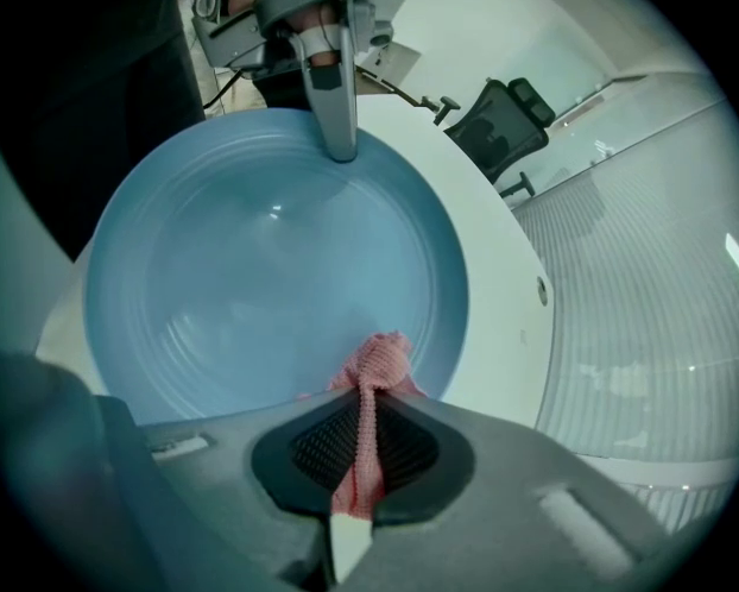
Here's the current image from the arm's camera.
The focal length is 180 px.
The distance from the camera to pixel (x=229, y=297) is 10.2 cm.
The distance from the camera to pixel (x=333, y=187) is 13.4 cm.
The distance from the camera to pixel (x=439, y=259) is 13.8 cm.
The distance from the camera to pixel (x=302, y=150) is 12.0 cm.
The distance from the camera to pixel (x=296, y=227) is 12.6 cm.
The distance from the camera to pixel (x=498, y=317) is 20.6 cm.
